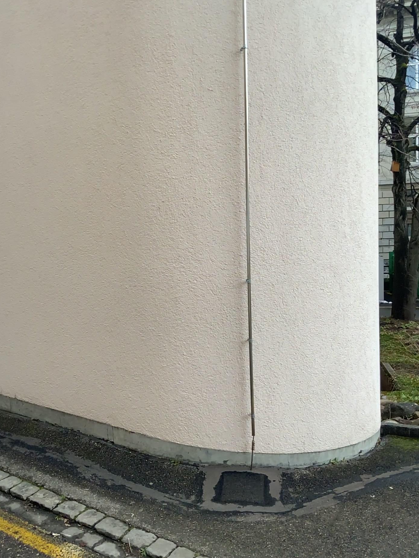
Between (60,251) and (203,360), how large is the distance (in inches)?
55.4

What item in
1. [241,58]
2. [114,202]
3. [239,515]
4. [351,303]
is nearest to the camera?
[239,515]

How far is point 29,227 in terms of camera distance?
3.86m

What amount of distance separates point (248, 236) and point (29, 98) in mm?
2092

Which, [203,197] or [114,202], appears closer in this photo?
[203,197]

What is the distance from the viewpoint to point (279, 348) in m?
3.30

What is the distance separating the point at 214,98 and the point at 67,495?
2691mm

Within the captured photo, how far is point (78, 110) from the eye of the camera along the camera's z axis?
3.47 metres

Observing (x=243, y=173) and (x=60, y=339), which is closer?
(x=243, y=173)

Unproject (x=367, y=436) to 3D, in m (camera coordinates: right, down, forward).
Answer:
(1.24, 1.24, 3.79)

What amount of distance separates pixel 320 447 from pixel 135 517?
1.44 meters

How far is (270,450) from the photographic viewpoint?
336cm

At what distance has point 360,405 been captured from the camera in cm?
374

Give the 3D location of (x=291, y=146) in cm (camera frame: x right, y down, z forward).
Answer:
(55, -90, 324)

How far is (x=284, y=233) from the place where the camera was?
326 centimetres

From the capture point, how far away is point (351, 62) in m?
3.53

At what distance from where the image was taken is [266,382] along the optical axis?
3291 mm

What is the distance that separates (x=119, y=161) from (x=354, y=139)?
1.73 metres

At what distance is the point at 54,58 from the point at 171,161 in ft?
4.27

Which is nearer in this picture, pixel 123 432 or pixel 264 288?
pixel 264 288

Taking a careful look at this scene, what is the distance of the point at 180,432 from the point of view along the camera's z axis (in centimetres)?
338

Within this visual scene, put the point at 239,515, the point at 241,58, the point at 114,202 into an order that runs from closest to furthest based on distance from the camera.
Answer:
the point at 239,515 → the point at 241,58 → the point at 114,202

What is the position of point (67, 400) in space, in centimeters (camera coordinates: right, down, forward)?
(-112, 96, 380)
